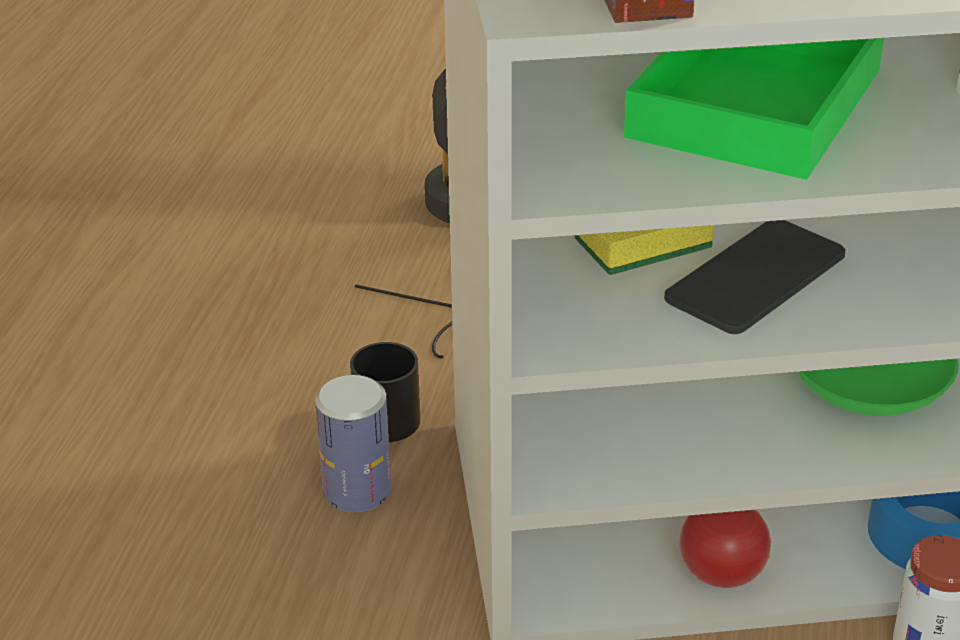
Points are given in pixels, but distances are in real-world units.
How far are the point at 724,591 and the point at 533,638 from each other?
0.179m

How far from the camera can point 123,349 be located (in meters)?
1.805

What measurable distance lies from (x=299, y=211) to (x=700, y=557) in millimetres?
797

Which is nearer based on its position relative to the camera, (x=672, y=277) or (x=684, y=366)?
(x=684, y=366)

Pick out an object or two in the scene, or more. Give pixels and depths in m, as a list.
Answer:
- can (353, 443): 1.532 m
- tray (757, 91): 1.330 m

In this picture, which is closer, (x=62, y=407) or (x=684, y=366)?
(x=684, y=366)

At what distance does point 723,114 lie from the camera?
1.226 meters

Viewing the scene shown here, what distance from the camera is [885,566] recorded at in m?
1.497

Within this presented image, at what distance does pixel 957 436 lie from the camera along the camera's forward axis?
4.671 ft

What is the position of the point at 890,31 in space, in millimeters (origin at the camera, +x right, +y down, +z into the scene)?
(280, -197, 1130)

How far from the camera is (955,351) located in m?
1.302

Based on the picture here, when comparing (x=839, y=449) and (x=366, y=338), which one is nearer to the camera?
(x=839, y=449)

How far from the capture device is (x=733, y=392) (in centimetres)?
147.7

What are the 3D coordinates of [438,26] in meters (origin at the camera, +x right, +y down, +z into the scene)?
(-0.061, -0.433, 2.447)

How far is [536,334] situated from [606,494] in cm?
15.7

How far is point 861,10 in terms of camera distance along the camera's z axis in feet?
3.704

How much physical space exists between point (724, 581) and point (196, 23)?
1.375 metres

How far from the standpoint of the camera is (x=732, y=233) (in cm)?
142.7
